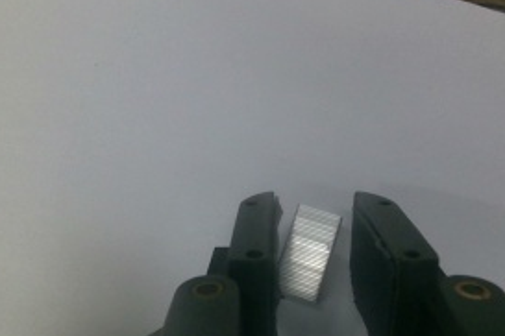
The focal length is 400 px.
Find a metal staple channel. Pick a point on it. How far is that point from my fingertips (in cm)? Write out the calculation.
Where the fingertips would meet: pixel (310, 224), depth ≈ 11.2 cm
Metal staple channel: pixel (315, 224), depth ≈ 10.8 cm
Forward = object depth - fingertip depth = 10.8 - 11.2 = -0.4 cm
Right of the fingertips ≈ 0.1 cm
Down from the fingertips ≈ 0.0 cm
Distance = √(forward² + right² + down²) = √((-0.4)² + 0.1² + 0.0²) = 0.4 cm
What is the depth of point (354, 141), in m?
0.121
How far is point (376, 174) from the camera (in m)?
0.117
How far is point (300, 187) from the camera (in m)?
0.118
